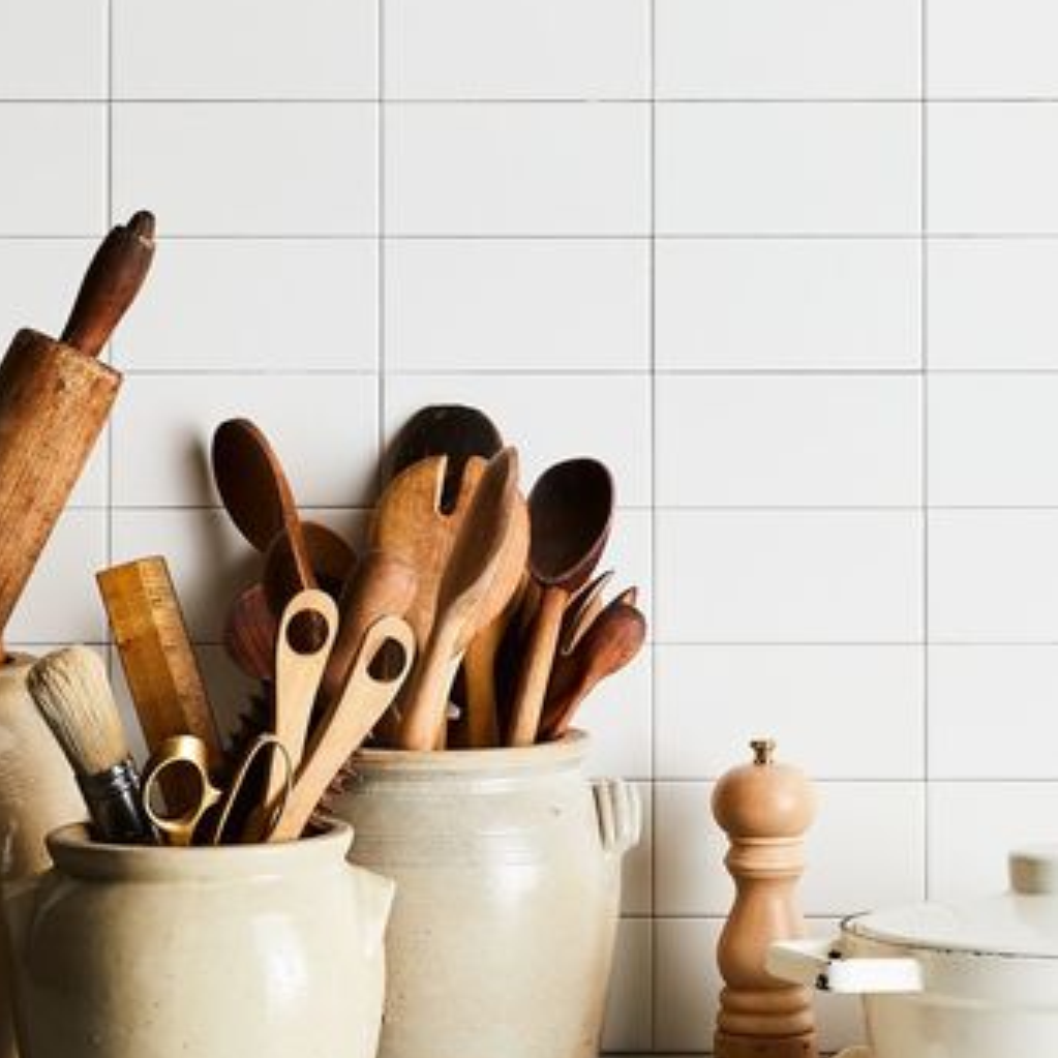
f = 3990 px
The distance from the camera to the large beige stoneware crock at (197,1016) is 196 centimetres.
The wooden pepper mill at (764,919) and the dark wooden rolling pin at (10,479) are 50 centimetres apart.
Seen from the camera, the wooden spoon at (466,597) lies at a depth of 212 centimetres.
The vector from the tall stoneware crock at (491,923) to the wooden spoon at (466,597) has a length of 18 centimetres.
